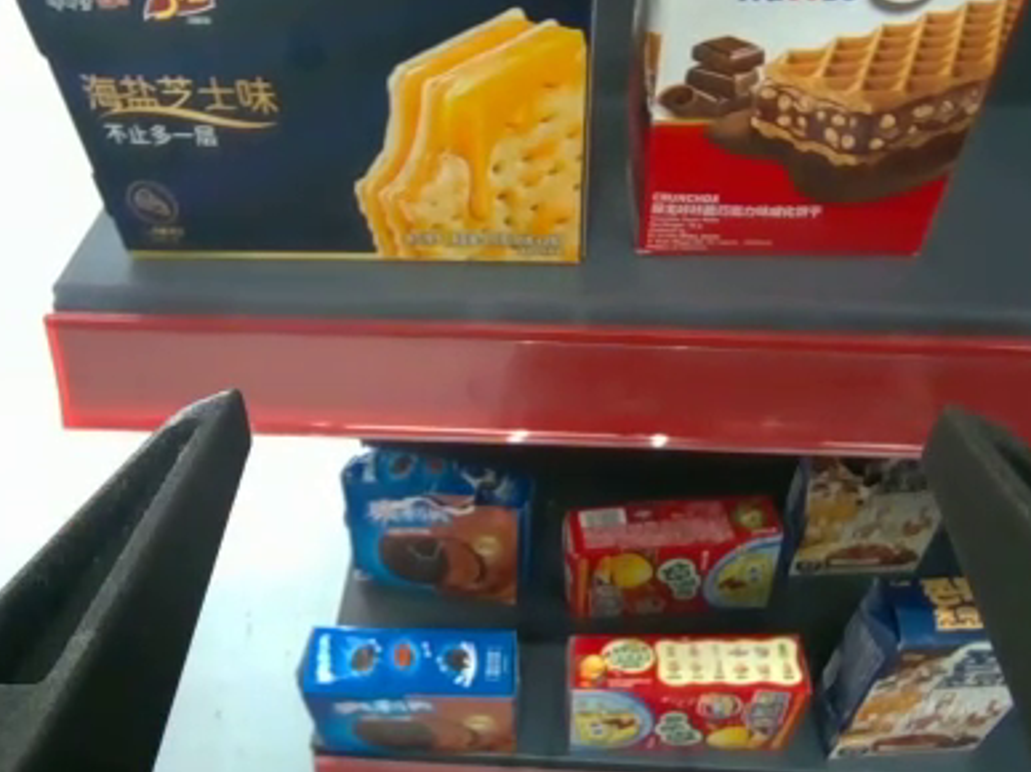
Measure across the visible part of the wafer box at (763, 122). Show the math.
True span ≈ 9.6 cm
Edges: (635, 122), (973, 122)
Span in pixels = 973 − 635 = 338 px
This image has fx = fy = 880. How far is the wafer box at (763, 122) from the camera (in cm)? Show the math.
Distance from the camera = focal length × true span / span in pixels = 880 × 9.6 / 338 = 25.0 cm
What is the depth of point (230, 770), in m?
1.090
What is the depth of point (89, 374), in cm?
27.9
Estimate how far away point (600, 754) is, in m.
0.561
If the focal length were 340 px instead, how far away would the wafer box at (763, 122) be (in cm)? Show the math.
Distance from the camera = focal length × true span / span in pixels = 340 × 9.6 / 338 = 9.7 cm
